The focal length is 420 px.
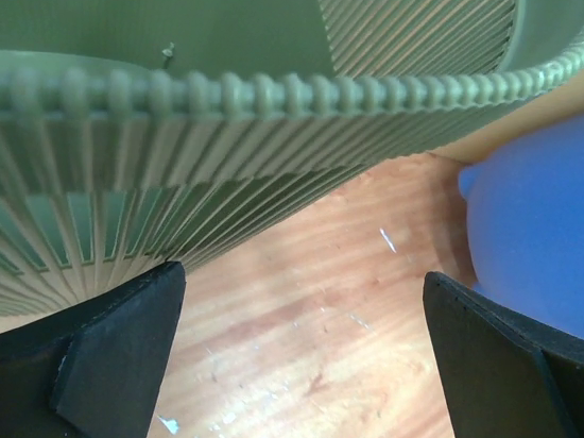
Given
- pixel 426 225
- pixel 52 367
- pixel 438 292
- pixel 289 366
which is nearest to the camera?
pixel 52 367

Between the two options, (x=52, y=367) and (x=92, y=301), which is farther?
(x=92, y=301)

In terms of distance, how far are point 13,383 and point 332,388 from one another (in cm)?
31.2

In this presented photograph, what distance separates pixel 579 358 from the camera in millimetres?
72

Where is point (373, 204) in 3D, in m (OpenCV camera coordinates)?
(0.083, -0.015, 0.422)

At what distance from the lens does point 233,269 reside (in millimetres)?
342

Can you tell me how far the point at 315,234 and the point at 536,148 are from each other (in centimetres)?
20.8

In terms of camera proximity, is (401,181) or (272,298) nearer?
(272,298)

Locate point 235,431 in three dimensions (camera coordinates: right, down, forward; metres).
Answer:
(-0.042, 0.157, 0.304)

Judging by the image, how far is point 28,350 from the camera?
0.237 feet

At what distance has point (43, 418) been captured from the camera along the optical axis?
0.237 ft

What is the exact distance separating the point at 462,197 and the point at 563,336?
41.7cm

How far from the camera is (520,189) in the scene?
34.8 centimetres

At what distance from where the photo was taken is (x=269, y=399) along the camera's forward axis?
12.63 inches

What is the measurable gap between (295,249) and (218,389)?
5.19 inches

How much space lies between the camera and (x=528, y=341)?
0.272ft

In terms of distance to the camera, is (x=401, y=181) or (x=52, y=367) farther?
(x=401, y=181)

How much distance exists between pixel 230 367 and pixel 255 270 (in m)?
0.079

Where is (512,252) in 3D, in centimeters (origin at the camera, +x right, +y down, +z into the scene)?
(18.9, 2.9, 34.7)

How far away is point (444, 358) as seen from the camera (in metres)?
0.126

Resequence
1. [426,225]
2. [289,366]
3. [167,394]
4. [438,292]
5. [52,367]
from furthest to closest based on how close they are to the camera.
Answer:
[426,225], [289,366], [167,394], [438,292], [52,367]

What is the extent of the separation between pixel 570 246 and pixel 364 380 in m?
0.197

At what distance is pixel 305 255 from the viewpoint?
0.373 metres
